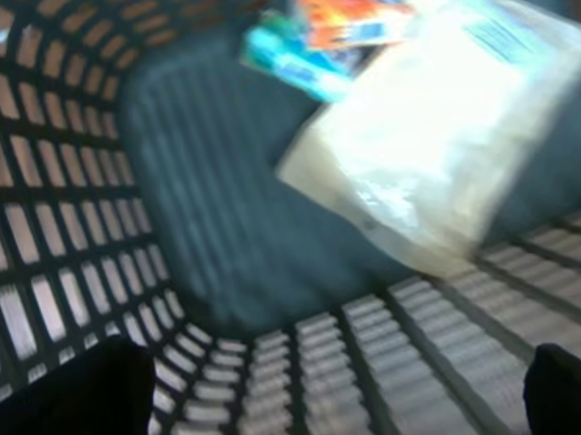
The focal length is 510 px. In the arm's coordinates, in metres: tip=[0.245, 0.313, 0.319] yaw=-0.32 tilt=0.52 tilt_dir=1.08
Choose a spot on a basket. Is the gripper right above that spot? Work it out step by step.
Basket: pixel (68, 213)
Spot straight below the gripper: (294, 250)
Gap right in the picture ≈ -0.123 m
Gap up in the picture ≈ 0.028 m
Picture right, in the arm's axes = (cos(yaw), sin(yaw)) = (cos(-0.32), sin(-0.32)) = (0.949, -0.315)
Picture up, in the arm's axes = (-sin(yaw), cos(yaw)) = (0.315, 0.949)
Move = gap right · picture right + gap up · picture up = -0.123 · (0.949, -0.315) + 0.028 · (0.315, 0.949) = (-0.108, 0.065) m
New position = tip + move = (0.245, 0.313) + (-0.108, 0.065) = (0.137, 0.378) m
Length of the move = √((-0.108)² + 0.065²) = 0.126 m
Lined up (within 0.02 m)? 0.126 ≥ 0.02, so no
